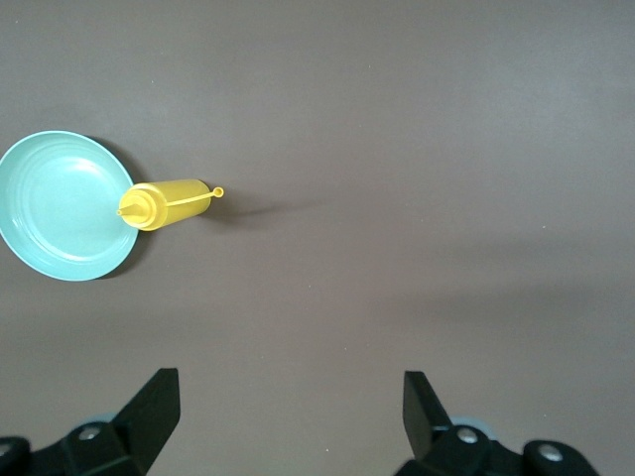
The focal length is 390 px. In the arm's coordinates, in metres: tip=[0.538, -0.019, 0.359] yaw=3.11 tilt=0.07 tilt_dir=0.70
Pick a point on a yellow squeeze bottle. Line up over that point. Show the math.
Yellow squeeze bottle: at (153, 205)
Spot straight below the gripper: (322, 241)
Error right in the image ≈ -0.161 m
Error up in the image ≈ 0.060 m
Image right, in the arm's axes = (cos(yaw), sin(yaw)) = (cos(3.11), sin(3.11)) = (-1.000, 0.032)
Image up, in the arm's axes = (-sin(yaw), cos(yaw)) = (-0.032, -1.000)
Move = error right · image right + error up · image up = -0.161 · (-1.000, 0.032) + 0.060 · (-0.032, -1.000) = (0.159, -0.065) m
Target = tip + move = (0.538, -0.019) + (0.159, -0.065) = (0.697, -0.084) m
Distance to move = √(0.159² + (-0.065)²) = 0.172 m
Already lined up (within 0.02 m)? 0.172 ≥ 0.02, so no
